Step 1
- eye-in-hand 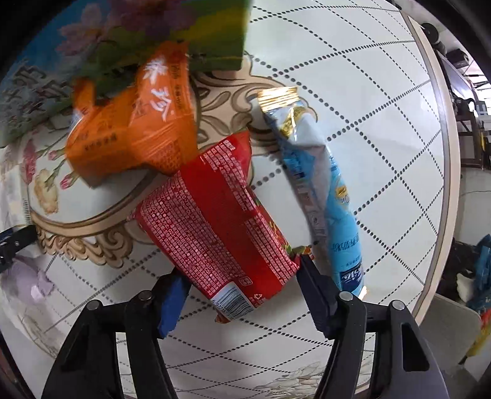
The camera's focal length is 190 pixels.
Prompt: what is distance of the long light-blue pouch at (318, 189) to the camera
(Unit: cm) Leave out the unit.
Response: 10.0

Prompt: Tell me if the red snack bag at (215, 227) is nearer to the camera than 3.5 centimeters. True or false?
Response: False

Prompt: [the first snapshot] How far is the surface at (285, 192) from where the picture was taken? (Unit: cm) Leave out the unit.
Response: 11.1

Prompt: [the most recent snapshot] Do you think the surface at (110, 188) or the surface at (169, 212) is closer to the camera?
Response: surface at (169, 212)

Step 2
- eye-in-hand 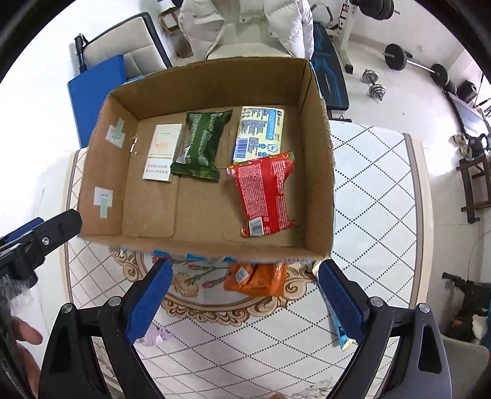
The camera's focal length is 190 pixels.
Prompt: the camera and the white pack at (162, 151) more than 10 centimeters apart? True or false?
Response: True

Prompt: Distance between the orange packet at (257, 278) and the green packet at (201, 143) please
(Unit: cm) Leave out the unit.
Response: 19.4

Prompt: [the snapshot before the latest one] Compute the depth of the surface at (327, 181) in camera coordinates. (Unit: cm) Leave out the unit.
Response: 9.6

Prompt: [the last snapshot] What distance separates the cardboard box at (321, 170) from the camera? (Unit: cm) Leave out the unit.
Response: 19.9

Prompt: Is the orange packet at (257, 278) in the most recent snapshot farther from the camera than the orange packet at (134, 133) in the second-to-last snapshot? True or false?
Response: True

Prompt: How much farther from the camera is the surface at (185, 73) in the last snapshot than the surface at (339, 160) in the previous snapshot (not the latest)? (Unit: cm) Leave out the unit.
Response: 11.7

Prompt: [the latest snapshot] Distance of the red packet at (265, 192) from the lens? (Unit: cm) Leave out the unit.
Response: 22.1

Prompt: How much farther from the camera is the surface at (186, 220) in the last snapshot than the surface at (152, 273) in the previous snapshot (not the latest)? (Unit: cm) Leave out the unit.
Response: 17.3

